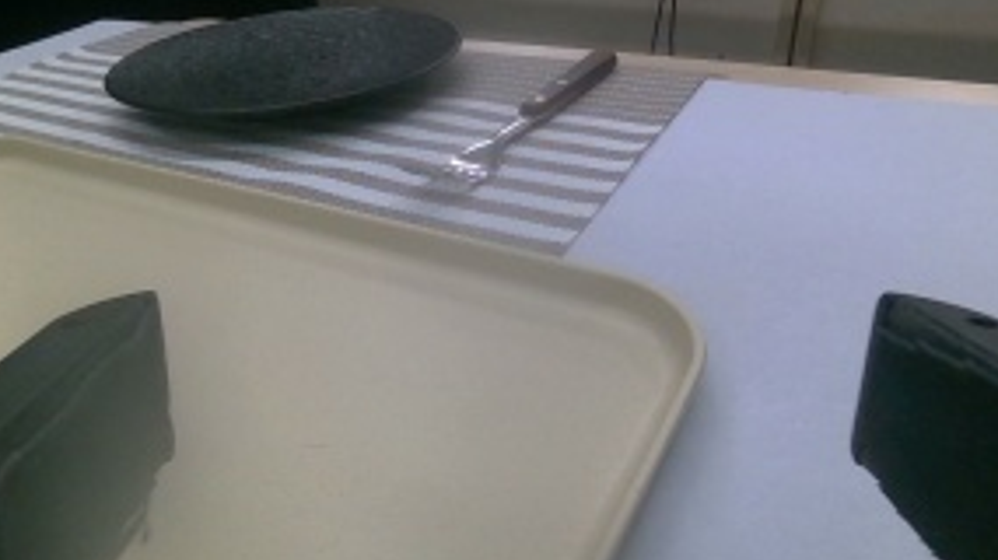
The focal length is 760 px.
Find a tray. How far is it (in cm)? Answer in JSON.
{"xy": [432, 383], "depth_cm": 21.5}
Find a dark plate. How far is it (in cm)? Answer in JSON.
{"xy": [295, 61], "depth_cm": 48.6}
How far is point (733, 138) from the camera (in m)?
0.350
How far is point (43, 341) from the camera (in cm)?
7.7
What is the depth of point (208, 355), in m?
0.234
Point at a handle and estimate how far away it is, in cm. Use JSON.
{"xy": [586, 71], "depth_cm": 41.7}
